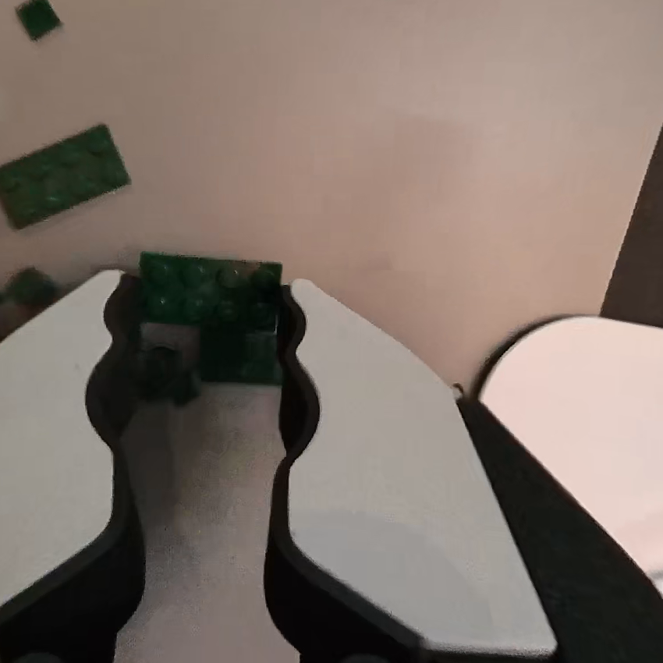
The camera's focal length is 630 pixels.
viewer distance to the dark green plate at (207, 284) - 5 inches
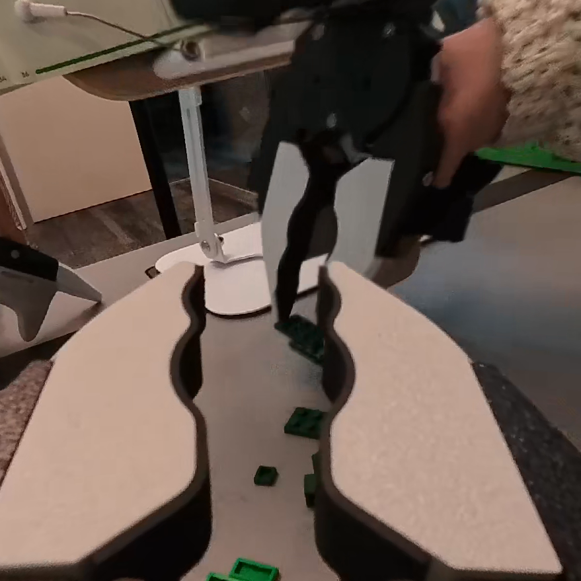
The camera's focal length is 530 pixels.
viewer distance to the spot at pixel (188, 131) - 15 inches
